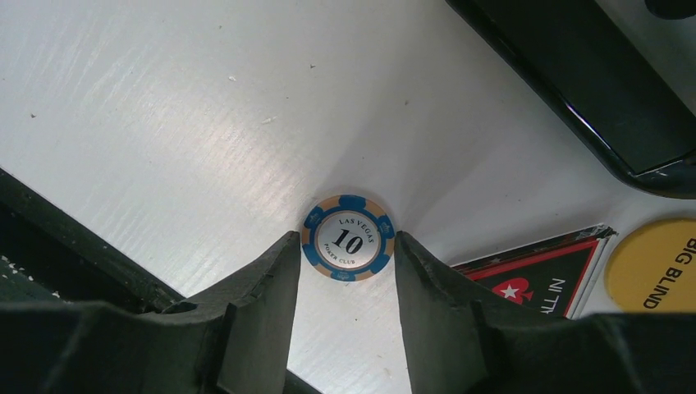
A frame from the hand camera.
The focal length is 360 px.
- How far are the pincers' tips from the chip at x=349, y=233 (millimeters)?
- 2 mm
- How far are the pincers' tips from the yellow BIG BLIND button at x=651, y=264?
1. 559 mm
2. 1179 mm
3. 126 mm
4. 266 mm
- 3
